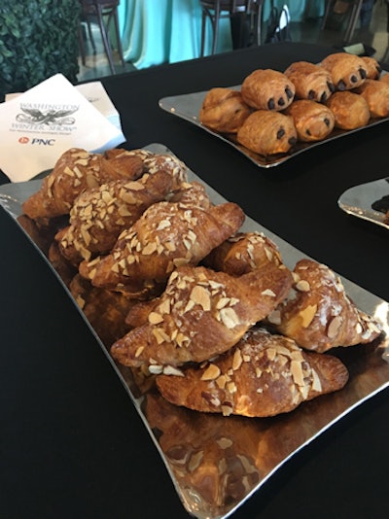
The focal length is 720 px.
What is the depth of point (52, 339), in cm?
70.0
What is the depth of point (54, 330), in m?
0.709
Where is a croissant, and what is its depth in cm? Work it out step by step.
Position in the image: (255, 379)
Edges: (159, 391), (344, 367)
Apparent size = √((344 − 159)² + (391 − 367)²) = 187 px
True size ≈ 15.2 cm
Depth = focal length × true size ÷ apparent size = 720 × 15.2 ÷ 187 = 58.5 cm
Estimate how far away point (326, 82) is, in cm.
100.9
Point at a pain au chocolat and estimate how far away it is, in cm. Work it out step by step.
Position in the image: (267, 132)
Edges: (237, 132), (297, 133)
Apparent size = √((297 − 237)² + (133 − 132)²) = 60 px
True size ≈ 7.8 cm
Depth = focal length × true size ÷ apparent size = 720 × 7.8 ÷ 60 = 93.6 cm
